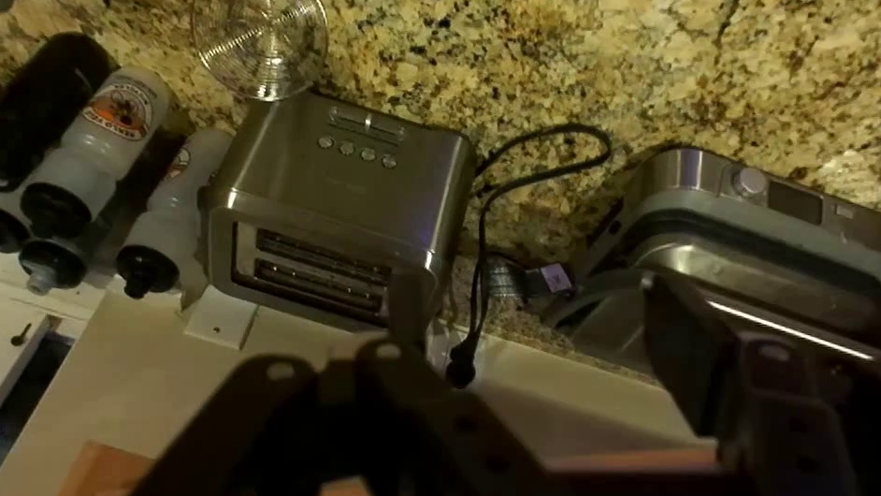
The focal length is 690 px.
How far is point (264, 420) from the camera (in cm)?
10.5
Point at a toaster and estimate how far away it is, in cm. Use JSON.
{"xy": [339, 192], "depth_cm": 69.3}
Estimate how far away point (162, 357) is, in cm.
79.6
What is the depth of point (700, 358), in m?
0.14
